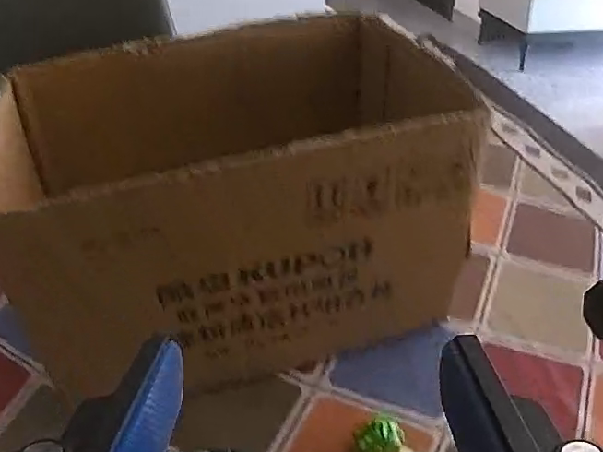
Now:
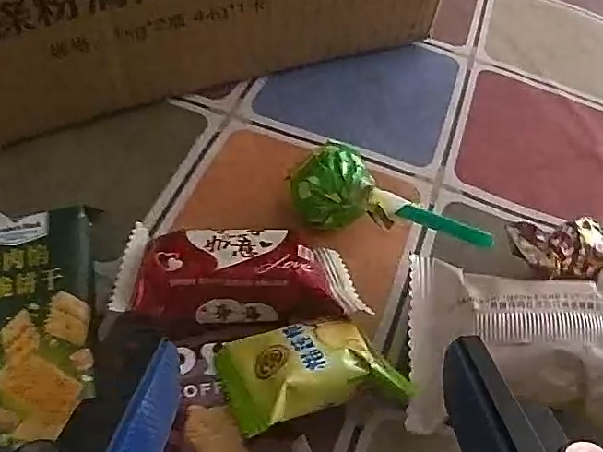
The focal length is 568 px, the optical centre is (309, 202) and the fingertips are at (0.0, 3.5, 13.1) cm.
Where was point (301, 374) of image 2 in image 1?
out of view
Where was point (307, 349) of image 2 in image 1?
out of view
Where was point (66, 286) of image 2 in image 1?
out of view
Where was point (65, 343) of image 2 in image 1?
out of view
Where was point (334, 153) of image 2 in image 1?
[379, 423]
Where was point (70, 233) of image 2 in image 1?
out of view
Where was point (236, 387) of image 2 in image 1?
out of view
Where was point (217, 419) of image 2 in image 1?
out of view
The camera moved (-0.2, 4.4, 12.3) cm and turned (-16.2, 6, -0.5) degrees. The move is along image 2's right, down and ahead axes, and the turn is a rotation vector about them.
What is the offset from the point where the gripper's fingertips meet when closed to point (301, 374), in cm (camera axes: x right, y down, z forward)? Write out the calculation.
In image 1: out of view, so can't triangulate
Depth ≈ 12.4 cm
Right of the camera = (x − centre x) × depth ÷ focal length = (301 − 309) × 12.4 ÷ 568 = -0.2 cm
Down from the camera = (y − centre y) × depth ÷ focal length = (374 − 202) × 12.4 ÷ 568 = 3.8 cm
From the fingertips = (right, down, depth) − fingertips = (-0.2, 3.8, 12.4) − (0.0, 3.5, 13.1) = (-0.2, 0.3, -0.7) cm
Would closing now pinch that exact spot? yes
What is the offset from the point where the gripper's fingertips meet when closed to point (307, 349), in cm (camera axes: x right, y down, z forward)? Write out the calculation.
In image 1: out of view, so can't triangulate
Depth ≈ 12.9 cm
Right of the camera = (x − centre x) × depth ÷ focal length = (307 − 309) × 12.9 ÷ 568 = 0.0 cm
Down from the camera = (y − centre y) × depth ÷ focal length = (349 − 202) × 12.9 ÷ 568 = 3.3 cm
From the fingertips = (right, down, depth) − fingertips = (0.0, 3.3, 12.9) − (0.0, 3.5, 13.1) = (0.0, -0.2, -0.2) cm
Would closing now pinch that exact spot? yes
